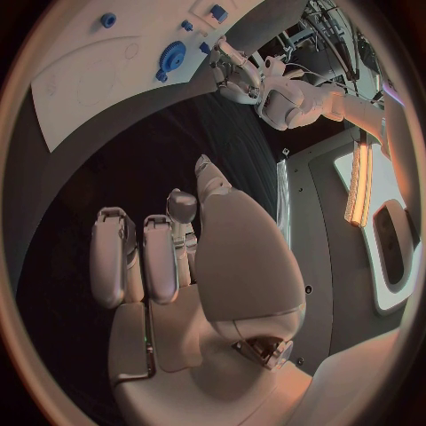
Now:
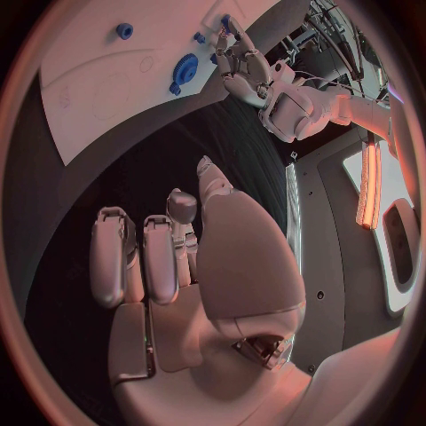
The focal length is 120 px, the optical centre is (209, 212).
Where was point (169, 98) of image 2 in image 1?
[156, 85]
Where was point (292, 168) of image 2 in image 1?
[283, 164]
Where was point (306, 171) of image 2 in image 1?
[297, 168]
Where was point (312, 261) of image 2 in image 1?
[301, 256]
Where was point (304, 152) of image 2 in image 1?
[296, 149]
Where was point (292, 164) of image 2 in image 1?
[283, 161]
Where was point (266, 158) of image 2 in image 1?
[258, 153]
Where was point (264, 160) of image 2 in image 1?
[255, 154]
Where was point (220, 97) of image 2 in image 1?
[211, 88]
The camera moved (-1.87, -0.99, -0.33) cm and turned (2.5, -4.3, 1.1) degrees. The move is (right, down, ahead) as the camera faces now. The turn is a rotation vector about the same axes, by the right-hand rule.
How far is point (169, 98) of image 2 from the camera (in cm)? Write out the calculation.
Same point in image 1: (156, 85)
Lens distortion: too large to triangulate
Depth ≈ 23.0 cm
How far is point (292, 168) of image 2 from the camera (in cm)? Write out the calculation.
Same point in image 1: (283, 164)
Lens distortion: too large to triangulate
Depth ≈ 270.3 cm
